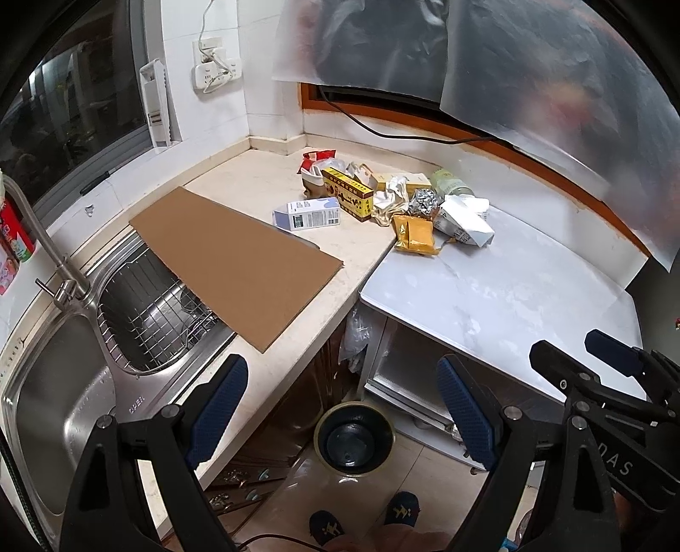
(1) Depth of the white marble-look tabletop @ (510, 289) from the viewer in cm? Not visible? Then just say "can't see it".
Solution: 35.2
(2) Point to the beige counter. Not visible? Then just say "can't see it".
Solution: (255, 178)
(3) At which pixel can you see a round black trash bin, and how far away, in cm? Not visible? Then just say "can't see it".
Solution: (355, 437), 81.4 cm
